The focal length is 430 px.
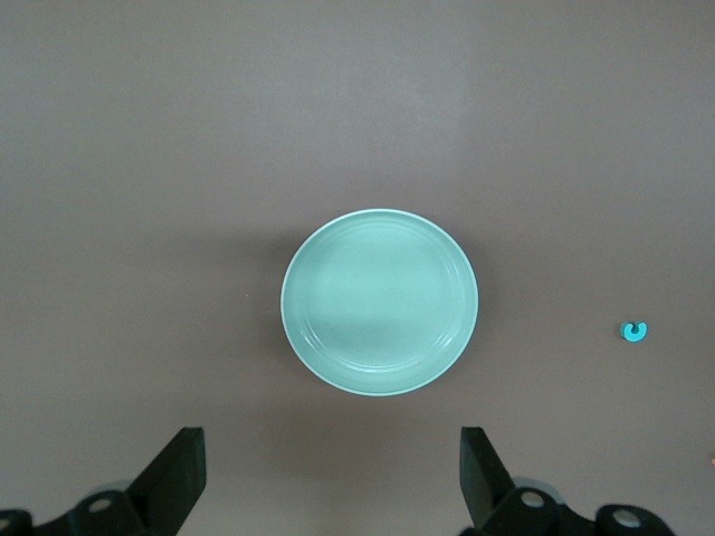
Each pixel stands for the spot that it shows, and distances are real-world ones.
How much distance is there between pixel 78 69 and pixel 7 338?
0.963ft

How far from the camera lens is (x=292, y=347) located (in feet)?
1.451

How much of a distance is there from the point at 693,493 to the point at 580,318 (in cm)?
27.9

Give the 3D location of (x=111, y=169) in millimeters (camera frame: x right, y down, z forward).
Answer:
(-246, -102, 424)

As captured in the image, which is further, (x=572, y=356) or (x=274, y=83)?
(x=572, y=356)

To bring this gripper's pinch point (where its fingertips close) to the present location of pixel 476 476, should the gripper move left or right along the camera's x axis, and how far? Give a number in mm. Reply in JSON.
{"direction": "right", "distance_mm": 44}

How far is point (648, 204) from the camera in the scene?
440 mm

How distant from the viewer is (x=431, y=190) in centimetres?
43.4

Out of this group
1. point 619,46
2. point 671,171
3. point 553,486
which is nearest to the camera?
point 619,46

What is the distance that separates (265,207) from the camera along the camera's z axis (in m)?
0.435

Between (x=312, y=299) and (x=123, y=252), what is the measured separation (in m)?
0.200

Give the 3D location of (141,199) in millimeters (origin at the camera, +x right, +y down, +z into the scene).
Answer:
(-220, -74, 431)

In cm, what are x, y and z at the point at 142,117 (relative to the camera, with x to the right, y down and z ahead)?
(-21.0, -14.9, 41.3)

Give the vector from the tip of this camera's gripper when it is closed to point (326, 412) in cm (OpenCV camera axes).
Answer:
(-2.9, 9.7, 32.7)

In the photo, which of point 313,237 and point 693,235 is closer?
point 313,237

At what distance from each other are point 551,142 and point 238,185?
0.312 metres

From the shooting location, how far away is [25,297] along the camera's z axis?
1.487ft

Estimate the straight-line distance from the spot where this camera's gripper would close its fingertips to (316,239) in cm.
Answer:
27.8

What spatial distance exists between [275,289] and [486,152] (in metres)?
0.255

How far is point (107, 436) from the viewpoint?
49.4 centimetres

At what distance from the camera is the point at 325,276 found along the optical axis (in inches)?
17.65

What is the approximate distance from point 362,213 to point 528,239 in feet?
0.581

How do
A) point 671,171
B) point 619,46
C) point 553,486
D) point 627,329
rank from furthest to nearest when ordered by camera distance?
1. point 553,486
2. point 627,329
3. point 671,171
4. point 619,46

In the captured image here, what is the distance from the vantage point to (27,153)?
0.419 metres

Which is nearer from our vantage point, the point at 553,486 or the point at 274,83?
the point at 274,83

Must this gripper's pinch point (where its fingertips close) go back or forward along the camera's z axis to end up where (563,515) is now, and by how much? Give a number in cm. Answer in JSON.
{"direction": "back", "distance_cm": 6.4}

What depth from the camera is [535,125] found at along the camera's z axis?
0.420 meters
